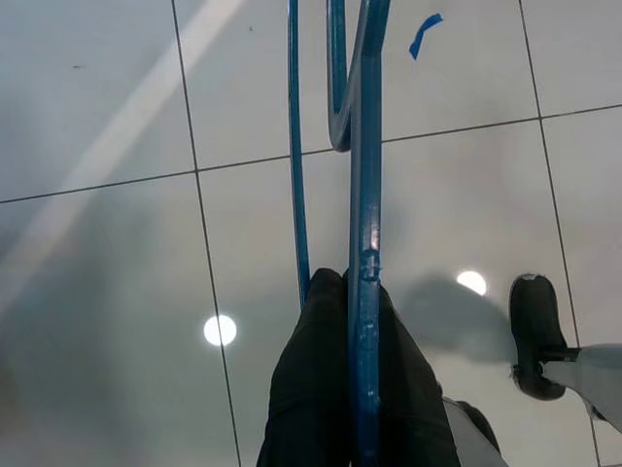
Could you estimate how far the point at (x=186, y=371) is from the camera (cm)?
67.3 cm

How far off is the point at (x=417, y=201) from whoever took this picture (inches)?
25.8 in

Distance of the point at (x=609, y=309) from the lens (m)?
0.642 m

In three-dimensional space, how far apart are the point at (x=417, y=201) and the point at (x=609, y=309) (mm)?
366 mm

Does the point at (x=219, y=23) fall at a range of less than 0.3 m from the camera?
no

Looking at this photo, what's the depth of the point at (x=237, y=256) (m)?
0.675 m

